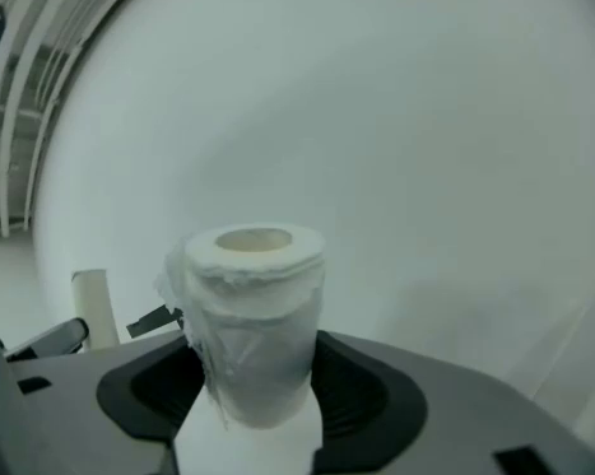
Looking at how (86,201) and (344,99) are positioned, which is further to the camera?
(86,201)

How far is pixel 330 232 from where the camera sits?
24.2 centimetres

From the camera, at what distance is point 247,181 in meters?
0.26

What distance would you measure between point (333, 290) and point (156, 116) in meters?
0.48

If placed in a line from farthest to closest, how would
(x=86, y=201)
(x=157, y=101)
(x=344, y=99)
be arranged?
(x=86, y=201) → (x=157, y=101) → (x=344, y=99)

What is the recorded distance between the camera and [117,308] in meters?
0.36

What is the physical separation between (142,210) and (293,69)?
0.39 m

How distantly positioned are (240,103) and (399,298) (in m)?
0.36

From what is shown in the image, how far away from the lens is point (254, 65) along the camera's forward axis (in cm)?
24.8

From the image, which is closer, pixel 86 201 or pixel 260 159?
pixel 260 159

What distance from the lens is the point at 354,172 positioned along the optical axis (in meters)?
0.23

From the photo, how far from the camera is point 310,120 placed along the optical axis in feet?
0.78

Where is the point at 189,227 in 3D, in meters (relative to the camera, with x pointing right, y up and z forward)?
(-0.180, 0.017, 0.288)

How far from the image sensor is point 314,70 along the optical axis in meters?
0.23

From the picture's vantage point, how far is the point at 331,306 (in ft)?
0.81

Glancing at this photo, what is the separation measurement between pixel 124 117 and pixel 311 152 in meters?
0.51

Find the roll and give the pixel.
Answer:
(254, 319)

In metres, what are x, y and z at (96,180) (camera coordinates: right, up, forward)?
(-0.581, 0.175, 0.364)
